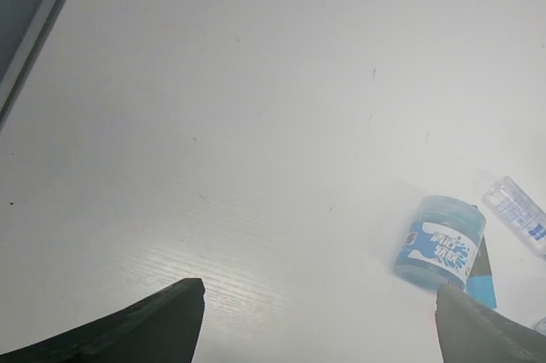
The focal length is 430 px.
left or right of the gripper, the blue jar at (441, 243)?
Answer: Right.
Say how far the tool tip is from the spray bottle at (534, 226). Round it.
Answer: Approx. 13 in.
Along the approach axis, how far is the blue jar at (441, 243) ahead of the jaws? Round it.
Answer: Approx. 6 in.
